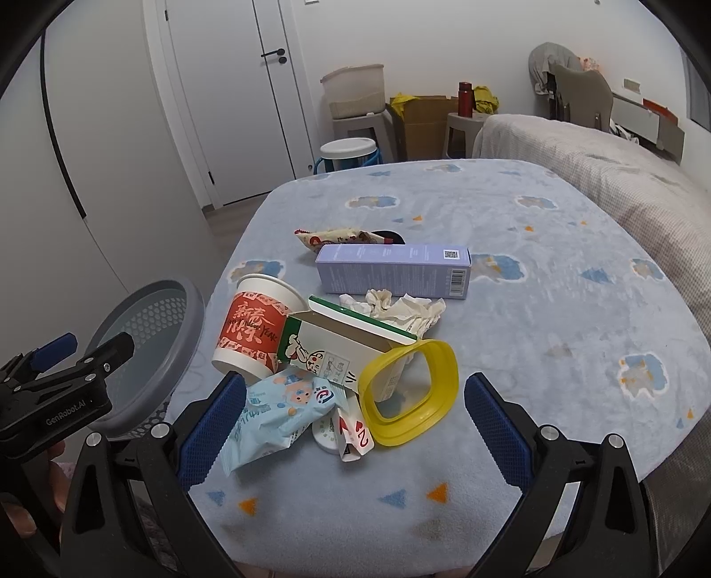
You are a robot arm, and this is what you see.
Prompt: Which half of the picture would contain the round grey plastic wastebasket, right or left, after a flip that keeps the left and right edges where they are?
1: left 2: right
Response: 1

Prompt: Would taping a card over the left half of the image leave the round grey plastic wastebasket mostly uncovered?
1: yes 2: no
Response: 2

